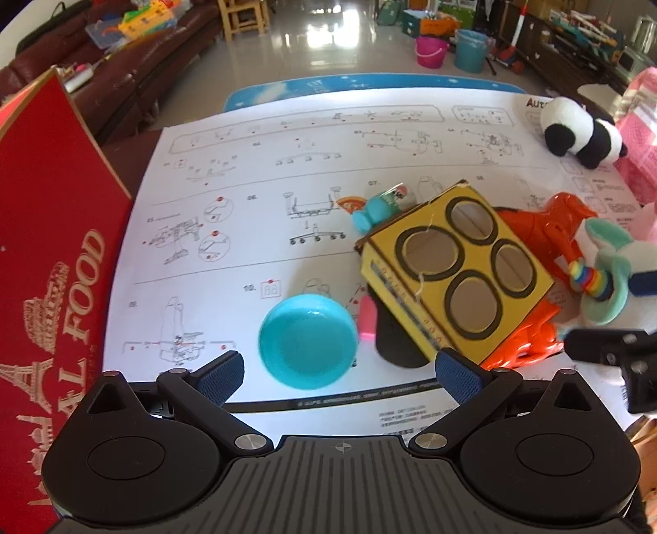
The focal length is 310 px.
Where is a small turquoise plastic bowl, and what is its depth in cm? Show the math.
Position in the image: (306, 340)
Edge pixels: (260, 358), (356, 326)
Apparent size = √((356 - 260)² + (358 - 326)²) = 101 px
True size ≈ 7.6 cm
Depth = focal length × true size / apparent size = 310 × 7.6 / 101 = 23.3 cm
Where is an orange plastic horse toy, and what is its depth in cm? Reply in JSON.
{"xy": [550, 229], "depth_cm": 22.7}
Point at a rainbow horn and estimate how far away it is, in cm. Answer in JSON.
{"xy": [589, 279], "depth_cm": 18.2}
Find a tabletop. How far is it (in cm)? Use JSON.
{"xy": [246, 255], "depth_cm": 28.5}
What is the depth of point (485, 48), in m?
1.257
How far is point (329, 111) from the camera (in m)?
0.396
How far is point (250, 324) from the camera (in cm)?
25.2
